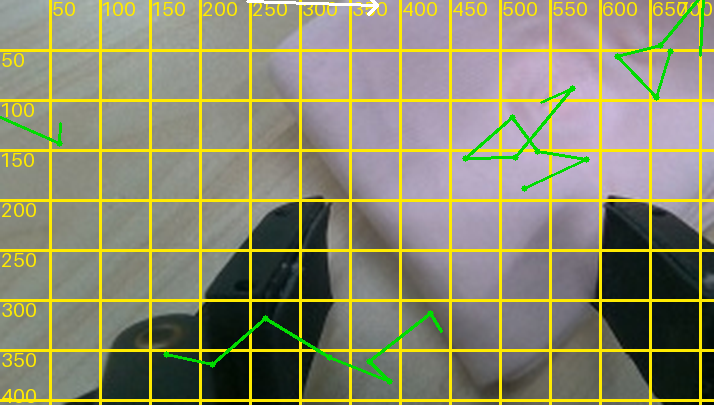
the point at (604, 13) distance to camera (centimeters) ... 11.5
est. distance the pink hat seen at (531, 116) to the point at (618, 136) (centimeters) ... 2.0
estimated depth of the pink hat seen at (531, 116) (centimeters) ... 11.6
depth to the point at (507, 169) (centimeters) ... 11.0
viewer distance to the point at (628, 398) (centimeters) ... 10.4
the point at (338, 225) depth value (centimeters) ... 12.2
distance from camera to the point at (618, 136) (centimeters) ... 11.1
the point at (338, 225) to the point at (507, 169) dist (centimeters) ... 4.0
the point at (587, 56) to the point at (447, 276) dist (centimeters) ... 6.3
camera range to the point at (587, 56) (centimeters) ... 11.8
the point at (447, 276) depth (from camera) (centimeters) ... 10.2
